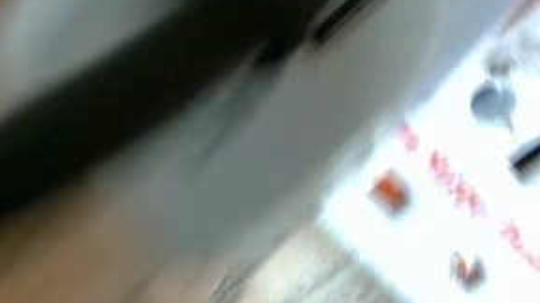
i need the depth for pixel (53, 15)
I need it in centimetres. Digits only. 12.5
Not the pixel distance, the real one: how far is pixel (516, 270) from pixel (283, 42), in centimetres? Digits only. 6.3
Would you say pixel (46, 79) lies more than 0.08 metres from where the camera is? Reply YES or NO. YES.
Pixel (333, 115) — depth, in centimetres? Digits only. 13.0
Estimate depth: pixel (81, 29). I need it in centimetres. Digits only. 12.6
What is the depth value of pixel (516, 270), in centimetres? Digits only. 12.6
